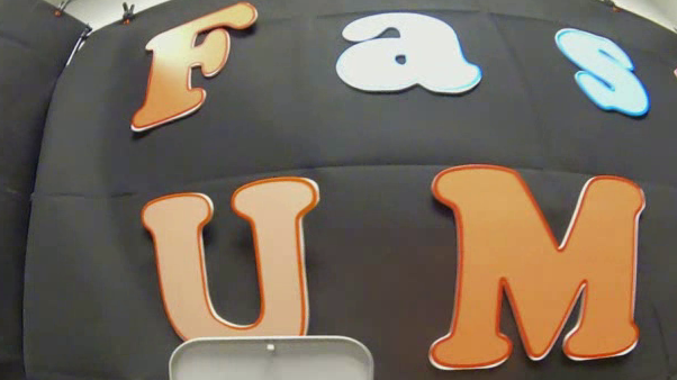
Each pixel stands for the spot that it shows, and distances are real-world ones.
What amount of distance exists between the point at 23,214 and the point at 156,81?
460 mm

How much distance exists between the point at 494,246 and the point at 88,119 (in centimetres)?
89.7

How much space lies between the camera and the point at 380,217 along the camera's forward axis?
1.754 ft

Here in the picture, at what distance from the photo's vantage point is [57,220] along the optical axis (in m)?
0.596

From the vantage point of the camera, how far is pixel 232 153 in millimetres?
627

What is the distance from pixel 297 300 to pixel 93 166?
56.7cm

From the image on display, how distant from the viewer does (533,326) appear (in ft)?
1.474

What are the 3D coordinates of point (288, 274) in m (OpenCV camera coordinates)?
(-0.075, 0.144, 0.520)

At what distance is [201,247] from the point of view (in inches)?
22.73

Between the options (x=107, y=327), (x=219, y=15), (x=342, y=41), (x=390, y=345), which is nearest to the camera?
(x=390, y=345)

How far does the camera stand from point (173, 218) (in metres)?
0.599

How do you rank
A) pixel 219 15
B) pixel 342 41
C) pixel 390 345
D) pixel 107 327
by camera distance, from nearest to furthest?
pixel 390 345
pixel 107 327
pixel 342 41
pixel 219 15

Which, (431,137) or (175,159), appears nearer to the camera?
(431,137)

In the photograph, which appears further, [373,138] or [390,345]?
[373,138]

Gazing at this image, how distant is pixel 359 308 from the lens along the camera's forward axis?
50.0 cm

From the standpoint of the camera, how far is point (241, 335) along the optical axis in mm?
523

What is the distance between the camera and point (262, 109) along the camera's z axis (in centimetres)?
65.1

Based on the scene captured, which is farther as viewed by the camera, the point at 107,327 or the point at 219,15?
the point at 219,15

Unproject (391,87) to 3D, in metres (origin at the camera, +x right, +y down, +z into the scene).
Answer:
(0.098, -0.214, 0.623)

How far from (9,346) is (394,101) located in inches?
36.97

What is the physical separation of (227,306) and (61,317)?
0.380 meters

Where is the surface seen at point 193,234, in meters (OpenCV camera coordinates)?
(-0.250, 0.080, 0.585)

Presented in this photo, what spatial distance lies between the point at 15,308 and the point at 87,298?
0.196m
